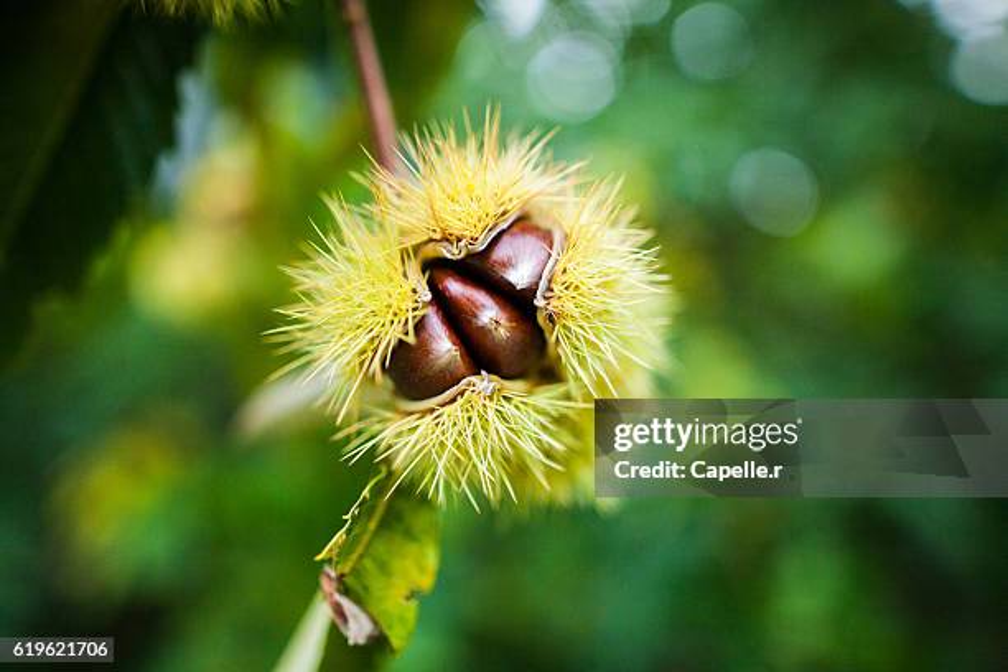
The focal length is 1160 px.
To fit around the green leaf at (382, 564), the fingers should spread 22 mm.
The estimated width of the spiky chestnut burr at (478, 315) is 74 mm.
